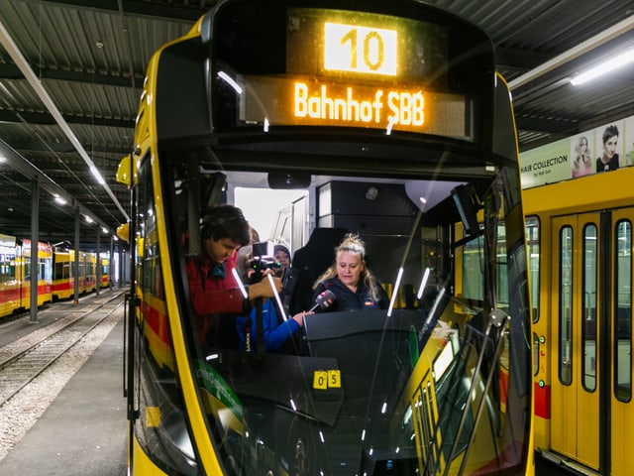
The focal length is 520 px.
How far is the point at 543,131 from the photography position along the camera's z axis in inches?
421

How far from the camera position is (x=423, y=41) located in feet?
7.79

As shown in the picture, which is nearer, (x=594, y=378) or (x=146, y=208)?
(x=146, y=208)

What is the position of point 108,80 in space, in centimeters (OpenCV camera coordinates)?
(-342, -258, 852)

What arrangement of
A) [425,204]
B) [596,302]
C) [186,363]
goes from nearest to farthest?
[186,363], [425,204], [596,302]

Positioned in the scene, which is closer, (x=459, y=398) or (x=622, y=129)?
(x=459, y=398)

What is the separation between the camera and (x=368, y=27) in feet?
7.57

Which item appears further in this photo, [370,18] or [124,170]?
[124,170]

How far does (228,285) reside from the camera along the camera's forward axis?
2562 mm

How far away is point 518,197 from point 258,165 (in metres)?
1.22

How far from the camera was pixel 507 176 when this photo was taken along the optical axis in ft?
8.09

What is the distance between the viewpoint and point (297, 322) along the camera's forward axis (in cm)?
282

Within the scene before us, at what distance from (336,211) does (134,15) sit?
4.73 metres

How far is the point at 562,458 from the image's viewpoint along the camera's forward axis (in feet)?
13.9

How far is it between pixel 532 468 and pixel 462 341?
67 centimetres

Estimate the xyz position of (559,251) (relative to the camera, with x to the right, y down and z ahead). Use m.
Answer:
(2.03, 0.11, 4.36)

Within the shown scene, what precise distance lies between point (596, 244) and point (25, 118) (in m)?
10.9

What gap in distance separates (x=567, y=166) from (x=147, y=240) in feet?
12.0

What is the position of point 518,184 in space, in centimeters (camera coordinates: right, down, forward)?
(95, -25, 244)

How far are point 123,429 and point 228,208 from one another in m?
4.72

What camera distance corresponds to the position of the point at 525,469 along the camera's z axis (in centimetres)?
223

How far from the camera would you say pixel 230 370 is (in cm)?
247

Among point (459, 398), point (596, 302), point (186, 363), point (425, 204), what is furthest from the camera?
point (596, 302)
